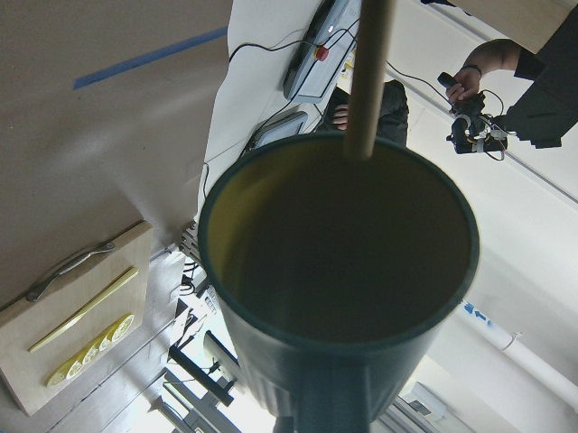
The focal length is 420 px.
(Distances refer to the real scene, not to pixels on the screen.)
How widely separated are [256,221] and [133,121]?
0.350 metres

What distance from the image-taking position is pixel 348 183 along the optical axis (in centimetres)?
14.5

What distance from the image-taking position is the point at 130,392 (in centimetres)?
120.7

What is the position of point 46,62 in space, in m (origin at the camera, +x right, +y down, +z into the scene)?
(-0.185, -0.119, 0.318)

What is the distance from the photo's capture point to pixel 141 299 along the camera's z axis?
0.756 metres

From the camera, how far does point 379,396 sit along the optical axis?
0.370 ft

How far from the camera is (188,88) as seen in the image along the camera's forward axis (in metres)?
0.485

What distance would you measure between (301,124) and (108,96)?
777 mm

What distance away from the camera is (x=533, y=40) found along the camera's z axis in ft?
2.650

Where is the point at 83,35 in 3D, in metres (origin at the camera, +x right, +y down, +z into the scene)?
(-0.162, -0.144, 0.329)

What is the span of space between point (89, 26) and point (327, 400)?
34.4 cm

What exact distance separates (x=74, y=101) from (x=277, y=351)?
350 millimetres

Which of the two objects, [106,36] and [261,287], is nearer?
[261,287]

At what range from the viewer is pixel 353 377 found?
9.5 cm

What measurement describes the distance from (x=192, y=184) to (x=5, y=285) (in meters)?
0.286

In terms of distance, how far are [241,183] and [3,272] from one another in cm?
41.6

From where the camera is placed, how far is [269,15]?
28.03 inches

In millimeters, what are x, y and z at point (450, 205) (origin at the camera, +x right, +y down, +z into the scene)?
(49, -4, 128)

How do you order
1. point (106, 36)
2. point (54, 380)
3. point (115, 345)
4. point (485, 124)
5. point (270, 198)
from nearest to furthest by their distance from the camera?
point (270, 198), point (106, 36), point (54, 380), point (115, 345), point (485, 124)

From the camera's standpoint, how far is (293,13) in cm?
77.4

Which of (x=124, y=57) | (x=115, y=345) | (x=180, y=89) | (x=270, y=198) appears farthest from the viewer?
(x=115, y=345)

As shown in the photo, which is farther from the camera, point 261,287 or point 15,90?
point 15,90

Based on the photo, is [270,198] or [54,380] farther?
[54,380]
